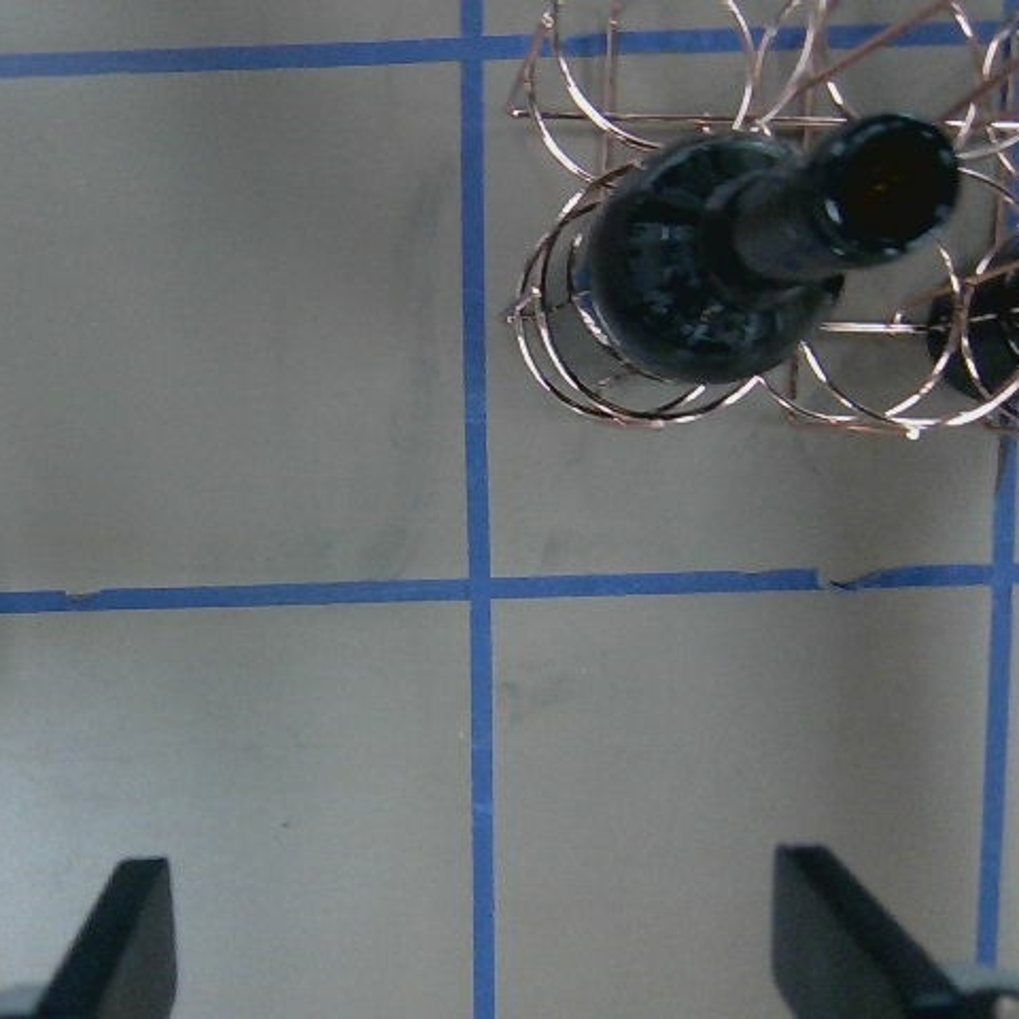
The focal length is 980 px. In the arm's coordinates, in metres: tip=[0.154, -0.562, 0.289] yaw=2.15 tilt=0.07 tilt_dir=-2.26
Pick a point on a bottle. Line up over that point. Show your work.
Bottle: pixel (720, 249)
Where the gripper would land: (435, 618)
Offset right in the image ≈ 0.071 m
Offset up in the image ≈ 0.121 m
Image right, in the arm's axes = (cos(yaw), sin(yaw)) = (cos(2.15), sin(2.15)) = (-0.547, 0.837)
Image up, in the arm's axes = (-sin(yaw), cos(yaw)) = (-0.837, -0.547)
Move = offset right * image right + offset up * image up = 0.071 * (-0.547, 0.837) + 0.121 * (-0.837, -0.547) = (-0.140, -0.007) m
Goal = tip + move = (0.154, -0.562) + (-0.140, -0.007) = (0.014, -0.569) m
Distance to move = sqrt((-0.140)^2 + (-0.007)^2) = 0.140 m
Lined up before moving (within 0.02 m)? 0.140 >= 0.02, so no
